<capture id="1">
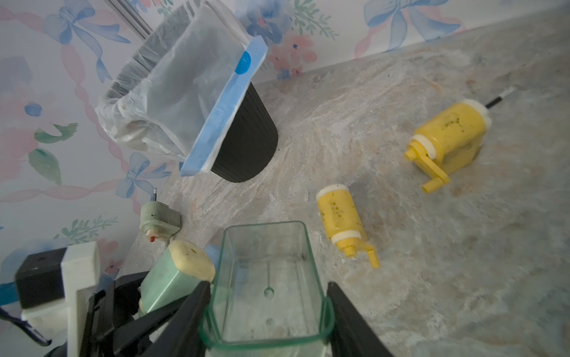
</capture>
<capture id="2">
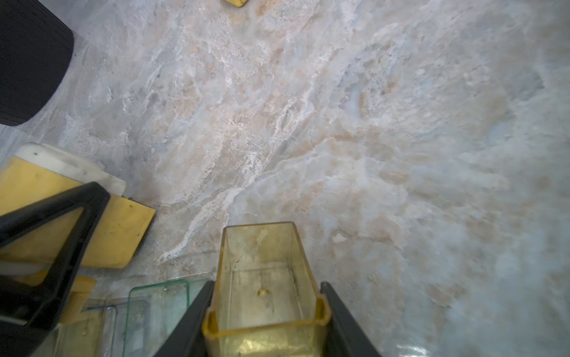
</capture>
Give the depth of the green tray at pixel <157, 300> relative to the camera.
162 millimetres.
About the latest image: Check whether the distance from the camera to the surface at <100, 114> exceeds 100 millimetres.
Yes.
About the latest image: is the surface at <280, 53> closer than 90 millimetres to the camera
No.
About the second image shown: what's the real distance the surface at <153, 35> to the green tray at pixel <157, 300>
288 millimetres.
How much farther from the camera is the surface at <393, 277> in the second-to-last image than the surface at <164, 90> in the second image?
39 millimetres.
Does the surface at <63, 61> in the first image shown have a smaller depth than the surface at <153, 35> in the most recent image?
No.
